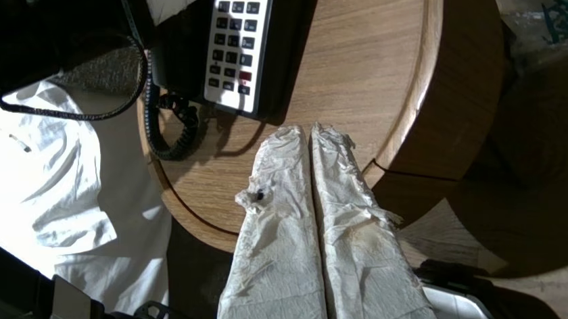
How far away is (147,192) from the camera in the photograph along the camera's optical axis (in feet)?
3.009

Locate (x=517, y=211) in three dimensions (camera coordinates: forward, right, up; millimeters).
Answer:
(797, 424, -96)

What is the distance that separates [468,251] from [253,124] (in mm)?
621

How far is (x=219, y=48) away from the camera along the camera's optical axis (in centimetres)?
41.0

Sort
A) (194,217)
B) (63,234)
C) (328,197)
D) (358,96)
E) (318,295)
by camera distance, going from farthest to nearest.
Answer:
1. (63,234)
2. (194,217)
3. (358,96)
4. (328,197)
5. (318,295)

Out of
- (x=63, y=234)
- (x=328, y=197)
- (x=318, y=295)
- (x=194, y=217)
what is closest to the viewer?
(x=318, y=295)

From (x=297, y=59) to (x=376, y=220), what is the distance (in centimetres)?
31.4

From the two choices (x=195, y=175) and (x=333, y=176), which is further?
(x=195, y=175)

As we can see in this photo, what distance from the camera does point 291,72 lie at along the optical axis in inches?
15.51

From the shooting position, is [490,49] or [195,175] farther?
[195,175]

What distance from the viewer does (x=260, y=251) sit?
8.4 cm

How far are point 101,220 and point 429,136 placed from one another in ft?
2.103

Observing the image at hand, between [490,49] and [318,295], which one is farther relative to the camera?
[490,49]

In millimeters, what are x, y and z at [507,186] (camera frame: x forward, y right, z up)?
(809, 411, -51)

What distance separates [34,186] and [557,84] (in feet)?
3.068

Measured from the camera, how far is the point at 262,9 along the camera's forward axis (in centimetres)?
36.8

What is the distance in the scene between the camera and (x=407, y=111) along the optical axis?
30.9cm

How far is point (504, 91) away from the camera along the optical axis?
31.95 inches

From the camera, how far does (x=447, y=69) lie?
1.037 feet

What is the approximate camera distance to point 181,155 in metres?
0.503

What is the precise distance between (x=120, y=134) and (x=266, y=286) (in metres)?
0.860

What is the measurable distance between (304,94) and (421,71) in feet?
0.360

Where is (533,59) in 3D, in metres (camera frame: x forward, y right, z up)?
(0.693, 0.392, 0.157)
